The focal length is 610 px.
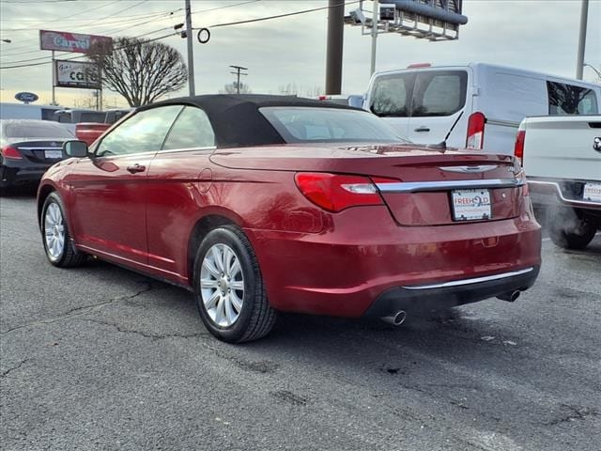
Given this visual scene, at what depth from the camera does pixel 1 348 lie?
3615 mm

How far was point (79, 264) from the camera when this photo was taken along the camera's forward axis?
18.5ft

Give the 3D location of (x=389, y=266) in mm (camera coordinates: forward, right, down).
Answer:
(3045, 440, 202)

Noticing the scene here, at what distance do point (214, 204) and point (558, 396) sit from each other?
2.11 meters

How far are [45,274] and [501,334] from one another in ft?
12.6

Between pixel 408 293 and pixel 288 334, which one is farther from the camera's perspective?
pixel 288 334

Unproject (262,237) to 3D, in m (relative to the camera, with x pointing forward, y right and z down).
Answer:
(3.34, -0.21, 0.06)

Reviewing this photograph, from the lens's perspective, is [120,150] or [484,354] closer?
[484,354]

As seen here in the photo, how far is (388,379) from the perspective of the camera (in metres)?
3.20

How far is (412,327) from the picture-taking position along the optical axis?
4.05m

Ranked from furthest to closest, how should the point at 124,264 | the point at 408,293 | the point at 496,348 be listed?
the point at 124,264 > the point at 496,348 > the point at 408,293

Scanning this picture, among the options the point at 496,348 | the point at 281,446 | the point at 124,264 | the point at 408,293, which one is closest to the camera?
the point at 281,446

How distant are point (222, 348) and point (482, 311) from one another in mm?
1951

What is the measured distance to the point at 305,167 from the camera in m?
3.19

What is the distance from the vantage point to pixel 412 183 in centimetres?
315

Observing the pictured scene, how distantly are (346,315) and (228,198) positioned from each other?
3.28 feet

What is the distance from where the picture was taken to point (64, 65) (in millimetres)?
66000

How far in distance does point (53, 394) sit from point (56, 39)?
72954mm

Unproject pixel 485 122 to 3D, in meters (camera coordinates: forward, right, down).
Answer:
(7.88, 2.38, -1.32)

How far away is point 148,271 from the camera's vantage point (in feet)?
14.4

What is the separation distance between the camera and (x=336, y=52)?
23703 mm

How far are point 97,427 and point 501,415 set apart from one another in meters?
1.80

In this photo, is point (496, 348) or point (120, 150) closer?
point (496, 348)
